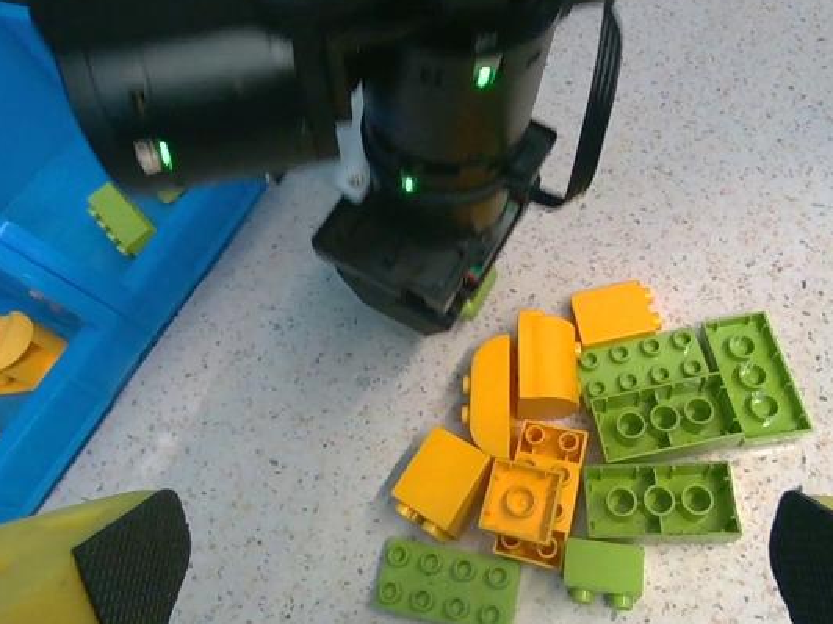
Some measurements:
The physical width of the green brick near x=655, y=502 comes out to 1.3 inches.
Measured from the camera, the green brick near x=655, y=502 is 10.6 inches away.
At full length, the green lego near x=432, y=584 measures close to 2.5 inches.
